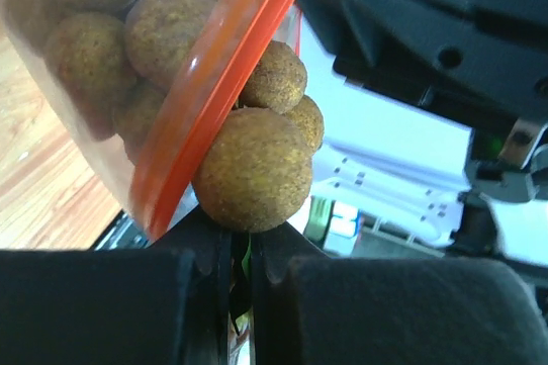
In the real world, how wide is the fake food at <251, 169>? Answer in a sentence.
I'd say 0.024 metres.
